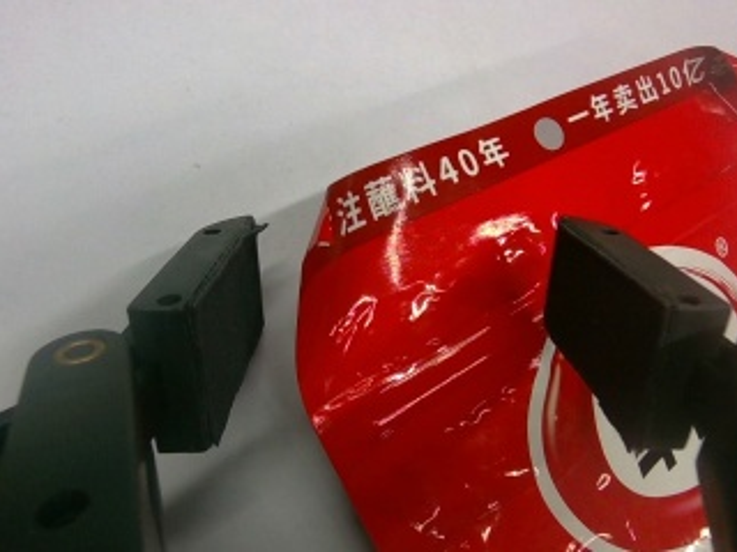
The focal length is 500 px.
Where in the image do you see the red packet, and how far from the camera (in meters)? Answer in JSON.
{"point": [487, 380], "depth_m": 0.100}
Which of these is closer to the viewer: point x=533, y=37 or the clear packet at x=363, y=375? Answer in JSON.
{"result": null}
